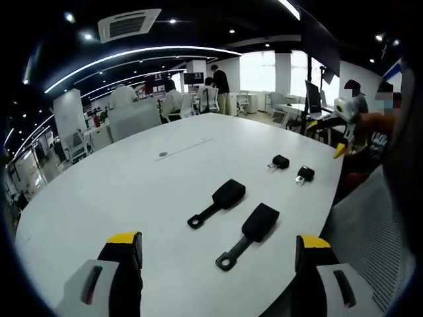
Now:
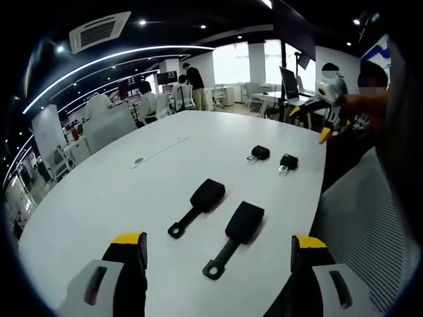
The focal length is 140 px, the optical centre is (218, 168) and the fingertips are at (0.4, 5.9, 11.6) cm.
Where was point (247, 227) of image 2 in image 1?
[262, 227]
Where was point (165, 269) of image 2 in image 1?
[180, 256]
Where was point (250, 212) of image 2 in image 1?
[266, 214]
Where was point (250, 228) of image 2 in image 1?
[265, 228]
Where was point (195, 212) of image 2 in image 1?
[216, 207]
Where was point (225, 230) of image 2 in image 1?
[241, 227]
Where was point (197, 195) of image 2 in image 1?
[219, 193]
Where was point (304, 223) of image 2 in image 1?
[313, 230]
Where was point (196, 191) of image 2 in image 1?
[218, 189]
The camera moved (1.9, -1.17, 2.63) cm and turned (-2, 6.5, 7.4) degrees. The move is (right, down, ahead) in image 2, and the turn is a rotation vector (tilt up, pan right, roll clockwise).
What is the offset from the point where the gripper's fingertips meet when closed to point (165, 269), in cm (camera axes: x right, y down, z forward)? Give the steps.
Match in image 1: (180, 256)
Lens distortion: too large to triangulate
Depth ≈ 18.7 cm
Right of the camera ≈ -9.3 cm
Down from the camera ≈ 18.0 cm
Offset = (right, down, depth) - fingertips = (-9.3, 18.0, 18.7) - (0.4, 5.9, 11.6) = (-9.7, 12.1, 7.1) cm
Between the fingers? no
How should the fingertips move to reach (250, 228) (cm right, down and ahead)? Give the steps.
Match in image 1: (265, 228)
Lens distortion: large, but it mostly cancels out here
Corrected for the turn = (265, 228) rotated by (2, -6.5, -7.4) degrees = (254, 215)
Shift in y = 215 - 228 = -13 px
Pixels from centre = 215 - 168 = 47 px
Depth = (focal length * move down - pixels from centre * move ahead) / shift = (140 * (-1.17) - 47 * 2.63) / (-13) = (-163.8 - 123.61) / (-13) = -287.41 / (-13) = 22.1 cm
Right of the camera ≈ 5.7 cm
Down from the camera ≈ 10.5 cm
Offset = (right, down, depth) - fingertips = (5.7, 10.5, 22.1) - (0.4, 5.9, 11.6) = (5.3, 4.6, 10.5) cm
Between the fingers? no
